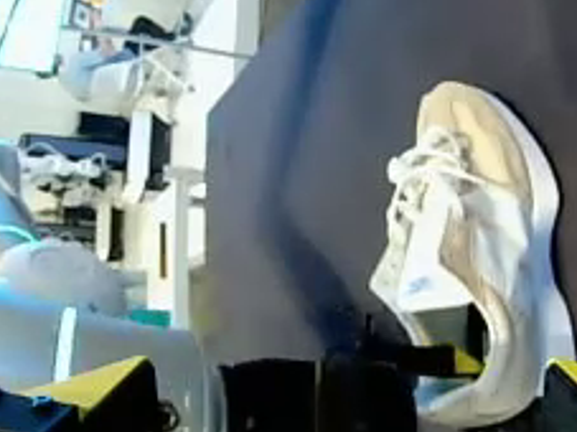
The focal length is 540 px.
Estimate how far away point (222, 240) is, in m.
1.072
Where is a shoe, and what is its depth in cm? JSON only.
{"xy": [471, 214], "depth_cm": 36.9}
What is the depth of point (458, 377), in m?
0.352
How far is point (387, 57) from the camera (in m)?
0.628
